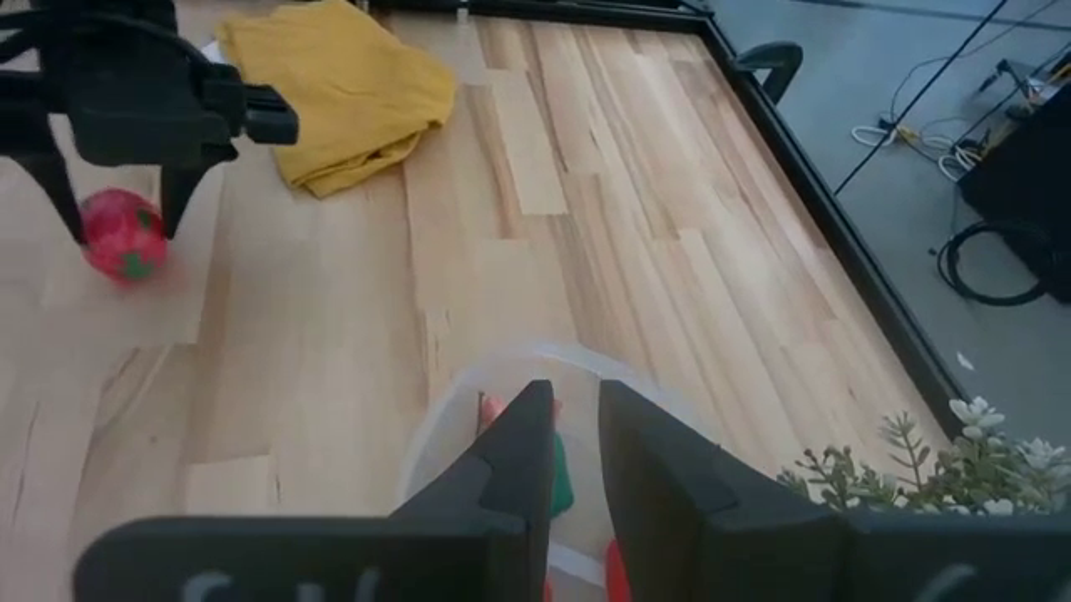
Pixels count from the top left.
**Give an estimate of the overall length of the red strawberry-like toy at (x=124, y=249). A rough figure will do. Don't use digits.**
six centimetres

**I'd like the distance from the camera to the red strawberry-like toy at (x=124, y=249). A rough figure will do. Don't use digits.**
thirty-three centimetres

